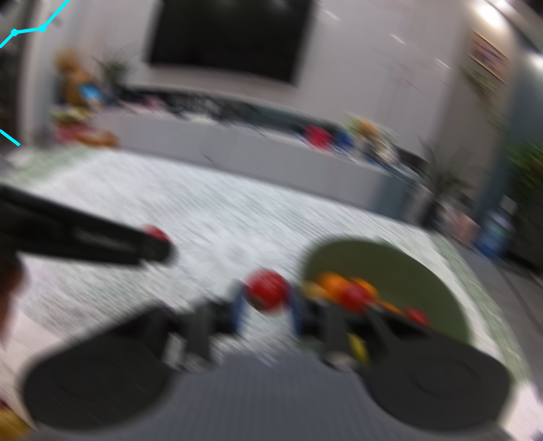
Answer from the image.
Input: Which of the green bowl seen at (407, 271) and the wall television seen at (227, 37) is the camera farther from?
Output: My answer is the wall television.
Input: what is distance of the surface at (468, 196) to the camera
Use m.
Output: The camera is 1.84 meters from the surface at (468, 196).
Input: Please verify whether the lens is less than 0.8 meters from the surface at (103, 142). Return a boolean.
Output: False
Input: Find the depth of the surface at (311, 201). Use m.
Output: 0.56 meters or so.
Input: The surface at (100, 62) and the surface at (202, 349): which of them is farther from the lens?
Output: The farther one is the surface at (100, 62).
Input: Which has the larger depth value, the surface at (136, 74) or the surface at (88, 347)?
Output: That would be the surface at (136, 74).
